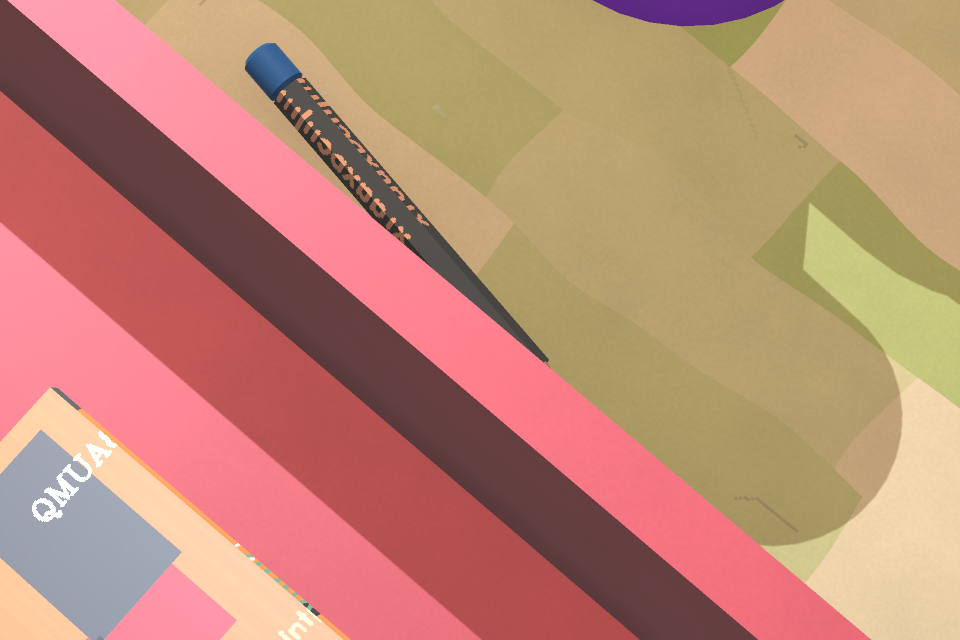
Looking through the camera, the pencil located at x=370, y=180 is about 549 mm away.
The distance from the pencil located at x=370, y=180 to the spot at pixel x=142, y=161 is 75 mm.
As far as I can tell, the spot at pixel x=452, y=438 is 488 mm from the camera.
Of the spot at pixel x=49, y=323 and the spot at pixel x=259, y=622, the lower depth value goes to the spot at pixel x=259, y=622.
In camera coordinates, the spot at pixel x=95, y=433 has a depth of 476 mm.
